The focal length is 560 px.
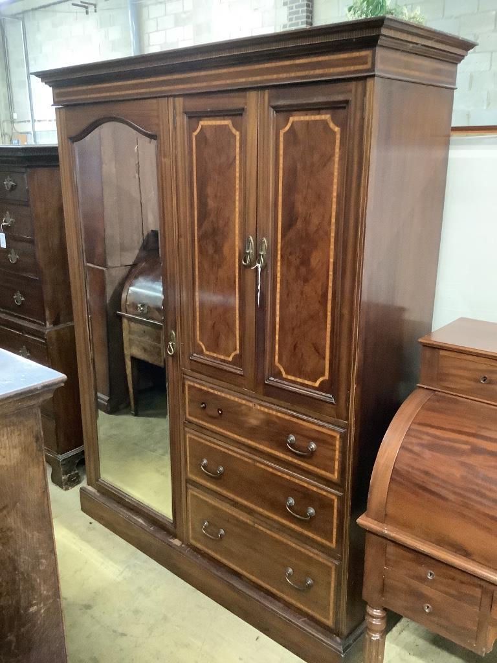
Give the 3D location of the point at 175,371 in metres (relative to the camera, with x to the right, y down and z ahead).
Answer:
(-0.24, 0.13, 1.86)

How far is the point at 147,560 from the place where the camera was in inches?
84.0

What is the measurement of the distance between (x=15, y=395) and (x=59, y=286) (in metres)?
1.58

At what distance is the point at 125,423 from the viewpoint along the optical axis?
2.23 meters

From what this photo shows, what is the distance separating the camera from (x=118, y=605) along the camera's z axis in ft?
6.32

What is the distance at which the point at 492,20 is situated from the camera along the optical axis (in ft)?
6.48

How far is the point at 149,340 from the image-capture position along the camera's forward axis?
6.66ft

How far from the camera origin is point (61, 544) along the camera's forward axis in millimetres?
2223

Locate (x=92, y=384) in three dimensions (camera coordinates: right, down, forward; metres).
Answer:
(-0.62, 0.21, 2.21)

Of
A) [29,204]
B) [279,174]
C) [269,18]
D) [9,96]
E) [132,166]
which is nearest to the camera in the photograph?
[279,174]

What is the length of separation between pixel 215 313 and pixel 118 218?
589 millimetres

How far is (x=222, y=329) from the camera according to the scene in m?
1.67

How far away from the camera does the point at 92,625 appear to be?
1841 mm

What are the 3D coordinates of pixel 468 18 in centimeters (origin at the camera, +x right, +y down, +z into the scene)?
(82, -116, 208)

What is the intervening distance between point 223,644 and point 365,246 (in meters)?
1.31

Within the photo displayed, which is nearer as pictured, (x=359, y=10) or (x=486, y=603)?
(x=486, y=603)

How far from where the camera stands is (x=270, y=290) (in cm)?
152

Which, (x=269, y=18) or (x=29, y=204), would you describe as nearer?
(x=29, y=204)

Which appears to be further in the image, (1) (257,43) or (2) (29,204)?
(2) (29,204)

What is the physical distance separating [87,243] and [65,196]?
0.60 feet

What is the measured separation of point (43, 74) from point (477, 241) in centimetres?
154

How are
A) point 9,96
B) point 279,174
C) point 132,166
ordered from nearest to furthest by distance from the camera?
point 279,174, point 132,166, point 9,96

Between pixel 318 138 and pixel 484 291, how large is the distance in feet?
2.52
